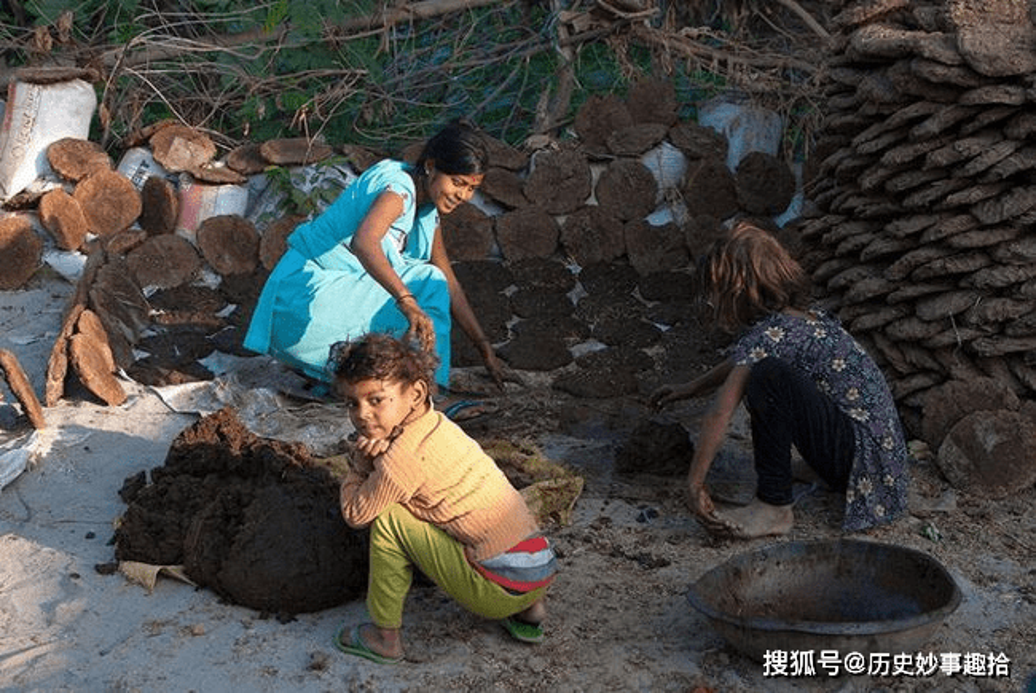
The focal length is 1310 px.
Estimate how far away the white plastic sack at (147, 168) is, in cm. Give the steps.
Opposite edges: (136, 147), (172, 182)
Actual span ≈ 25.4 cm
Span in the image = √((172 − 136)² + (182 − 147)²) = 50 px
Depth = focal length × actual span ÷ span in the image = 1310 × 25.4 ÷ 50 = 665.5 cm
